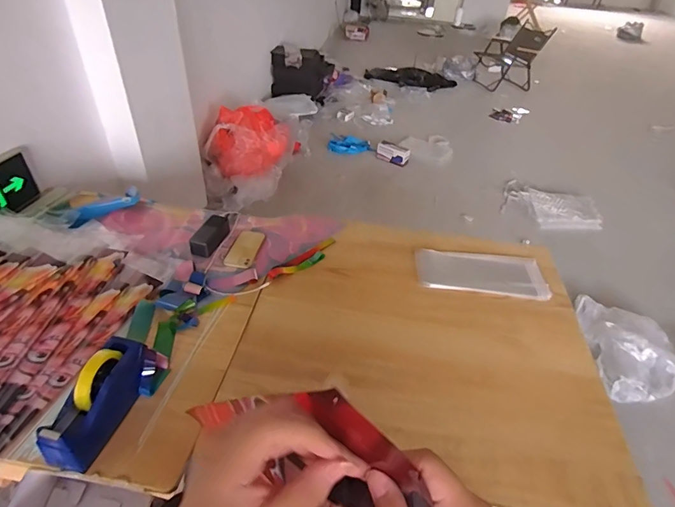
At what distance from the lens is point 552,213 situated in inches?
86.01

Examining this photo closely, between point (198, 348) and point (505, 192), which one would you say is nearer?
point (198, 348)

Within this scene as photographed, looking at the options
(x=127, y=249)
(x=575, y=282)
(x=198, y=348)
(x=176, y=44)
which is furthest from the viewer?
(x=575, y=282)

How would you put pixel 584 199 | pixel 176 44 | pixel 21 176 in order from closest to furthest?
pixel 21 176 → pixel 176 44 → pixel 584 199

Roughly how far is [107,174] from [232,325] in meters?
0.909

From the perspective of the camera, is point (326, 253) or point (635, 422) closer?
point (326, 253)

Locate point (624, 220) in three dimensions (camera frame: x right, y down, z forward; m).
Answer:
(1.548, -0.177, 2.207)

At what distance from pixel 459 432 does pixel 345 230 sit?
0.627 metres

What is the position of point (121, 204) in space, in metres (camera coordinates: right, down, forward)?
(-0.619, -0.141, 1.171)

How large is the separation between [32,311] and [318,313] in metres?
0.581

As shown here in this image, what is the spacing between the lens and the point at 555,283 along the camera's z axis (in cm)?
107.2

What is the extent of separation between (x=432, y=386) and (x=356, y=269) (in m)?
0.361

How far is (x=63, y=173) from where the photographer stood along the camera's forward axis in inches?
51.26

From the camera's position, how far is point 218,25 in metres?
2.383

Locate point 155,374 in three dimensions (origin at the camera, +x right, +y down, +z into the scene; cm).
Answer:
(-34.6, 23.0, 77.5)

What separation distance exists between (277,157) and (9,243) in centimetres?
149.4

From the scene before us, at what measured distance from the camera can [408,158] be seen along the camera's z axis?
8.588ft

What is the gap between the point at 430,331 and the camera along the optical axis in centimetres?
95.4

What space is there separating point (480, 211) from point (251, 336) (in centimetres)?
177.7

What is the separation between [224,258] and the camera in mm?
1070

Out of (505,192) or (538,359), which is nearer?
(538,359)

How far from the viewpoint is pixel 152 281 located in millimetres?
975

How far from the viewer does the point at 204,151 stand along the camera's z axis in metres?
2.128
